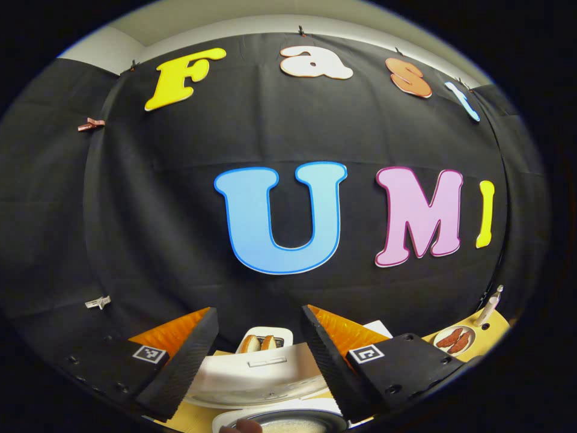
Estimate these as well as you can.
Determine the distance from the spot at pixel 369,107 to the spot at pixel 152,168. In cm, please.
65.5

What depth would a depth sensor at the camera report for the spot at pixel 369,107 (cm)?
44.1

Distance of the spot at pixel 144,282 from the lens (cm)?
44.2

